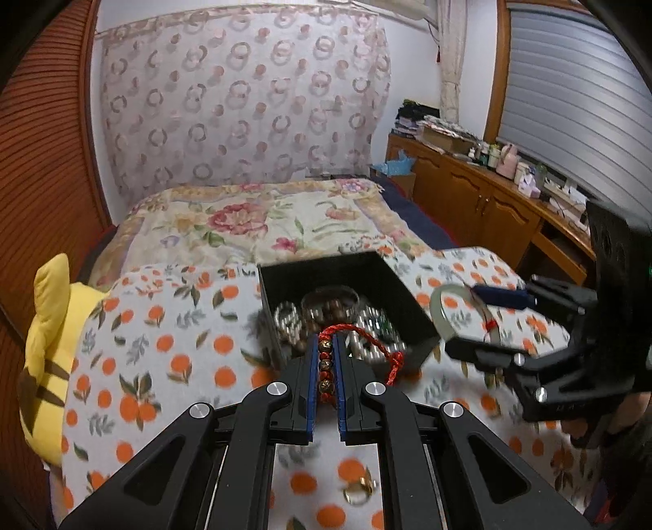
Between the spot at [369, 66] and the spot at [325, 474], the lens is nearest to the spot at [325, 474].
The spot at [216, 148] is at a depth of 1.6 m.
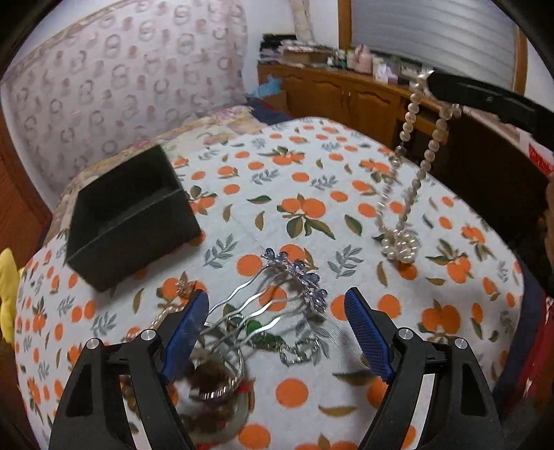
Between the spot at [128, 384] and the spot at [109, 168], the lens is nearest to the spot at [128, 384].
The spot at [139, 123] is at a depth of 1.4 m.
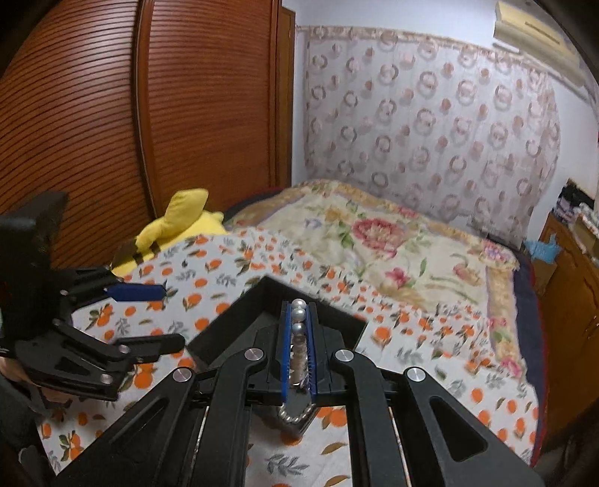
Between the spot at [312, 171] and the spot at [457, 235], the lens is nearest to the spot at [457, 235].
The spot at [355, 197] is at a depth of 1.3 m.
